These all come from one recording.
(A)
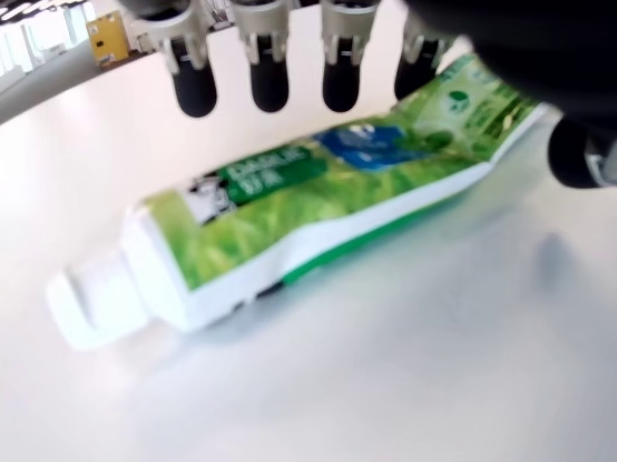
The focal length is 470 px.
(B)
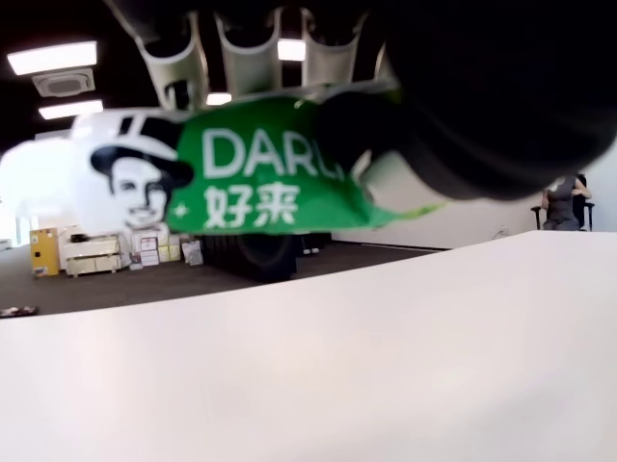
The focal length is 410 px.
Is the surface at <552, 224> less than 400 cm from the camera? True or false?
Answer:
True
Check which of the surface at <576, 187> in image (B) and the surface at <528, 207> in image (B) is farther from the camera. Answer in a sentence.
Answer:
The surface at <528, 207> in image (B) is further.
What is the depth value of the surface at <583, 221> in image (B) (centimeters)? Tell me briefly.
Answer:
Maybe 250.9 cm.
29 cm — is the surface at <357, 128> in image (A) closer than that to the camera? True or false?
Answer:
True
